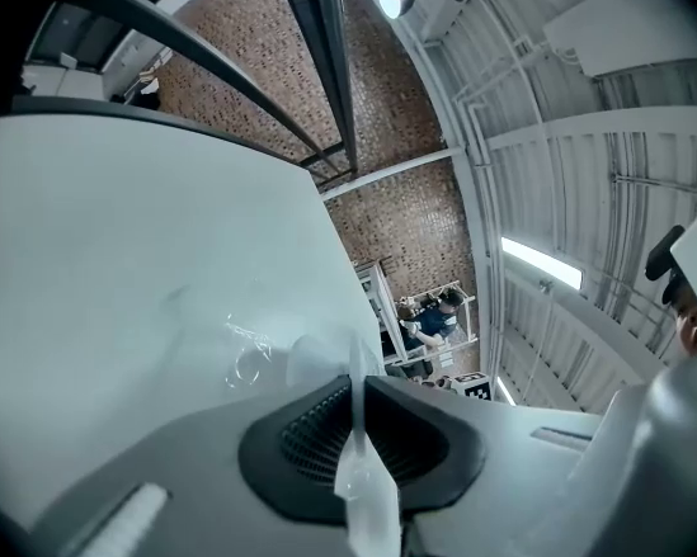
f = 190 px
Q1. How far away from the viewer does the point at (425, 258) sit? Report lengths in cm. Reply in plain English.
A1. The camera is separated from the point at (425, 258) by 294.4cm.

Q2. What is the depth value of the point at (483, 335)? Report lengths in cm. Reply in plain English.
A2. The z-distance from the camera to the point at (483, 335) is 347.7cm.

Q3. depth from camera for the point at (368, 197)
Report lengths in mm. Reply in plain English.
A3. From where the picture was taken, the point at (368, 197) is about 2631mm away.

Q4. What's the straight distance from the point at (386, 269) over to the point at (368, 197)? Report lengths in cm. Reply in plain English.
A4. The point at (386, 269) and the point at (368, 197) sit about 116.1cm from each other.

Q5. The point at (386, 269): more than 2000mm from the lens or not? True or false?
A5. True.

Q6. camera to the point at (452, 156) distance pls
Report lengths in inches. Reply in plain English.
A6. Along the camera's viewing axis, the point at (452, 156) is 89.0in out.

